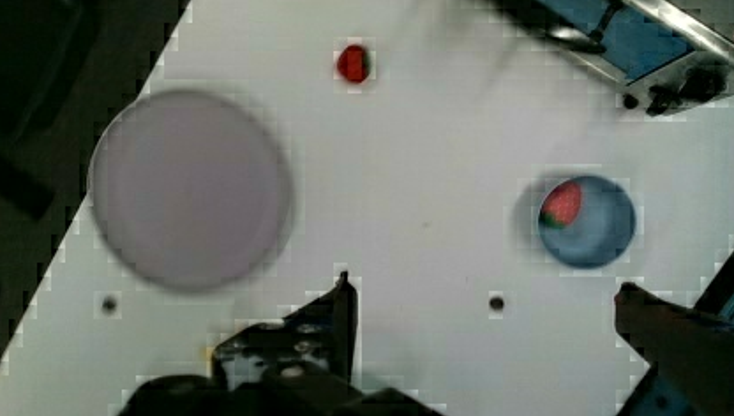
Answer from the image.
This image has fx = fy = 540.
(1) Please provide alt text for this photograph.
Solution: A robot's gripper is positioned above a white surface holding a round plate, a small bowl and red strawberry-like items.
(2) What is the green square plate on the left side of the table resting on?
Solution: The plate is round and pale purple-grey; it rests on the white surface.
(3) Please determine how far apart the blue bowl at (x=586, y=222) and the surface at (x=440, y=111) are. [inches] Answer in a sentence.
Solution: I'd say 7.8 inches.
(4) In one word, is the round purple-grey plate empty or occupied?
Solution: Empty
